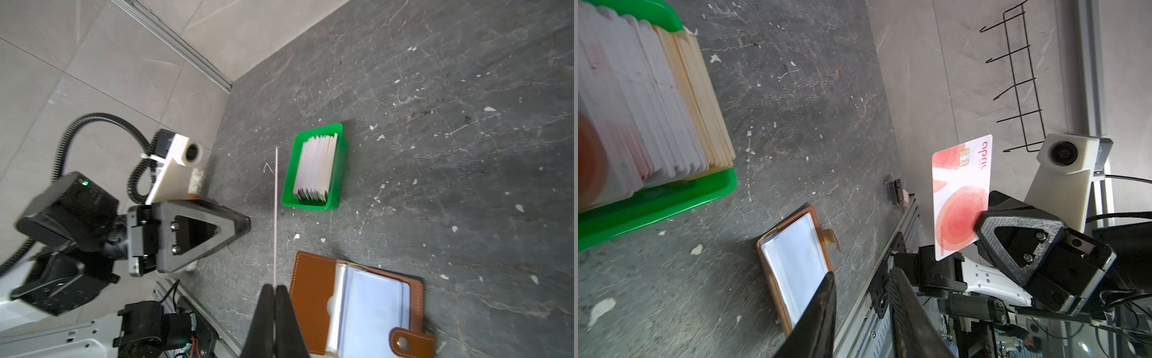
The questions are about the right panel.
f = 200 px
- How far are the tips of the gripper jaws from the small green tray near <656, 208>? (in centimeters) Tell me briefly.
- 13.1 cm.
- What left-right shift would put the TCP in line with the red blot near <962, 195>? (in centimeters) Tell me briefly.
- Best guess: 7.5 cm to the right.
- What's the distance from my viewpoint to the red blot near <962, 195>? (in centimeters) Tell me briefly.
- Roughly 15.1 cm.
